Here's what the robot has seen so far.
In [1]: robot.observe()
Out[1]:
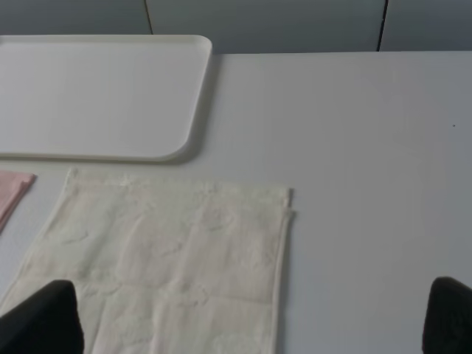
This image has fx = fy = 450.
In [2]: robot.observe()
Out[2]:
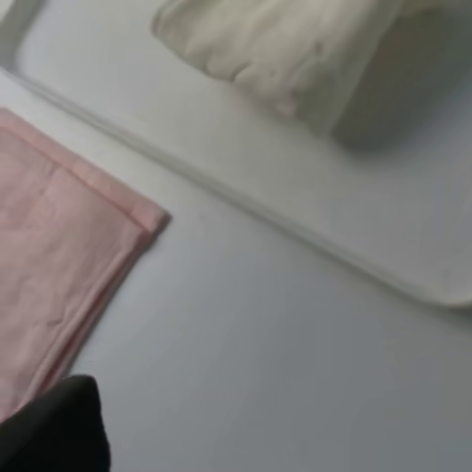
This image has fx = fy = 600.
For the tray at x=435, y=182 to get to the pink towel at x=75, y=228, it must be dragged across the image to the left.
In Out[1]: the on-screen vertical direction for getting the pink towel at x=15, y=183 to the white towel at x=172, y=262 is down
